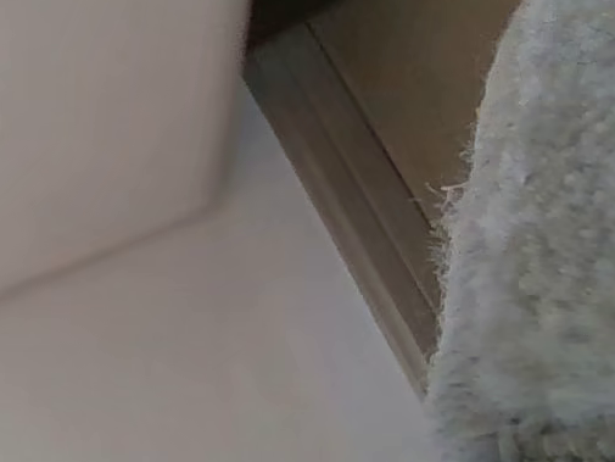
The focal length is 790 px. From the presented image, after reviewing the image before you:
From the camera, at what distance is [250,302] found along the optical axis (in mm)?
639

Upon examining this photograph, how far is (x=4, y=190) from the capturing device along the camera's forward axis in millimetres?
455

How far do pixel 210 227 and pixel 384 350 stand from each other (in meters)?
0.17

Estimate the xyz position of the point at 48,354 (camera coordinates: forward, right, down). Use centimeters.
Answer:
(58.4, -20.0, 9.6)

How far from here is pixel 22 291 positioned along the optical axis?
59.5 centimetres

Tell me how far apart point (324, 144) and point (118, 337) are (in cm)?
25.2

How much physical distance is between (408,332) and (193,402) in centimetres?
18.0

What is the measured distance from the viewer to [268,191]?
68.5 centimetres

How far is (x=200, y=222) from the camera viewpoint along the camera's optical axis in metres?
0.65

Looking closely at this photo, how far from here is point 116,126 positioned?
0.46 metres

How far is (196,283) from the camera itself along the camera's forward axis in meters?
0.63

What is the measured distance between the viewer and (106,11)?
363 millimetres

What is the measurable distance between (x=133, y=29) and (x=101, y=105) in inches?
2.34

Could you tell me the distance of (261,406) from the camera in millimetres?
608

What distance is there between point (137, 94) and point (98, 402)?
258 mm

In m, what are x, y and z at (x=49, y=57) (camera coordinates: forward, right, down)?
(0.368, -0.127, -0.086)

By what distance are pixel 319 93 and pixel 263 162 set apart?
0.09 meters

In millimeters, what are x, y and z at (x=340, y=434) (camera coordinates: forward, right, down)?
(613, 21, 152)
